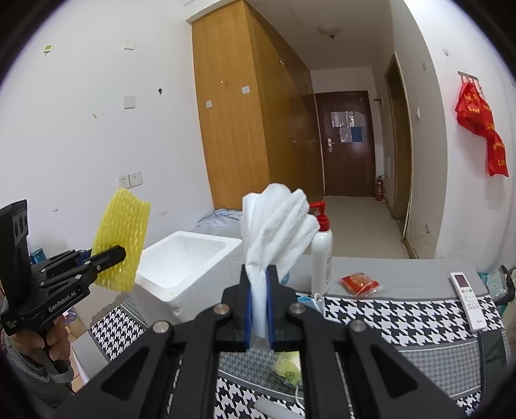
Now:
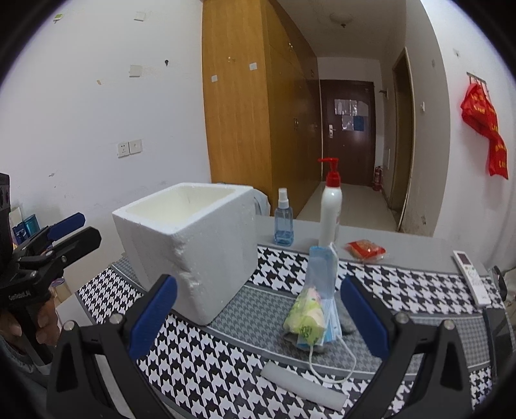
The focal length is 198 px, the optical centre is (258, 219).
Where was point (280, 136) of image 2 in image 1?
[278, 158]
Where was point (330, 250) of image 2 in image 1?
[313, 303]
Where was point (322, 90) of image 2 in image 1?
[317, 104]
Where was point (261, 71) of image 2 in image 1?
[254, 94]
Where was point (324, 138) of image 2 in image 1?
[324, 153]
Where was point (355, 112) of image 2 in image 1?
[352, 123]
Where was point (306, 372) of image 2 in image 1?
[294, 405]
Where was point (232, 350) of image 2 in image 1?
[230, 386]
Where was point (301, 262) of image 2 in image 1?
hidden
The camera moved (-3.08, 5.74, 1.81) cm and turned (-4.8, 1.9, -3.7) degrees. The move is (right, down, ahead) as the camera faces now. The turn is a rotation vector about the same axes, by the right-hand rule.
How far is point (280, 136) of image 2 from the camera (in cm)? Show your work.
In image 1: (278, 158)
Lens distortion: too large to triangulate
Estimated depth ≈ 153.3 cm
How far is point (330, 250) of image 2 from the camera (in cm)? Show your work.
In image 1: (313, 303)
Lens distortion: too large to triangulate
Estimated depth ≈ 24.0 cm
